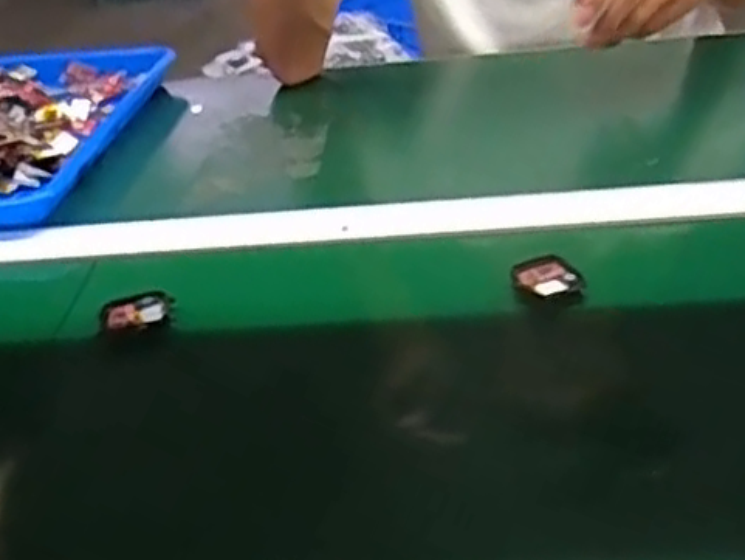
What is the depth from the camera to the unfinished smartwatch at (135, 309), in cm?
62.1
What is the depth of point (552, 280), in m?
0.605
